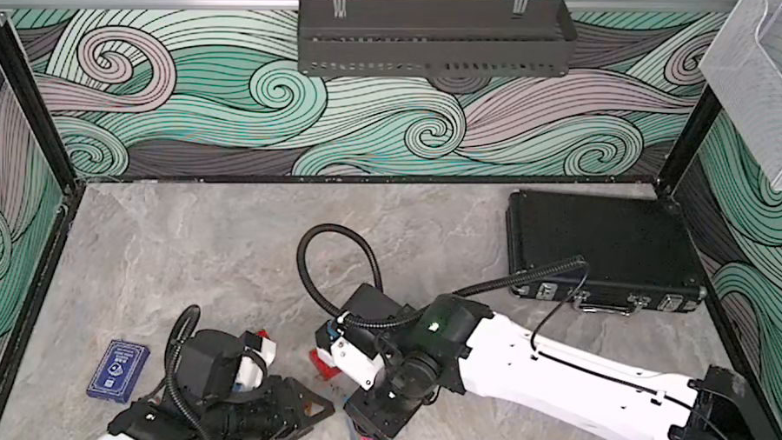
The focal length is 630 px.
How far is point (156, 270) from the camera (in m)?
1.100
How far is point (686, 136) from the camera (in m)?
1.178
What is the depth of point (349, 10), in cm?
96.9
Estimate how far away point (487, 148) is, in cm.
123.2
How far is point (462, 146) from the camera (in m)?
1.237
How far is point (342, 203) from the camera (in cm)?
120.6
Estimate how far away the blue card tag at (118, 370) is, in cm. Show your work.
Opposite edges: (106, 400), (129, 340)
Real size ≈ 9.4 cm
Apparent size = √((129 - 106)² + (400 - 340)²) = 64 px
Depth = focal length × real size / apparent size = 630 × 9.4 / 64 = 92.5 cm
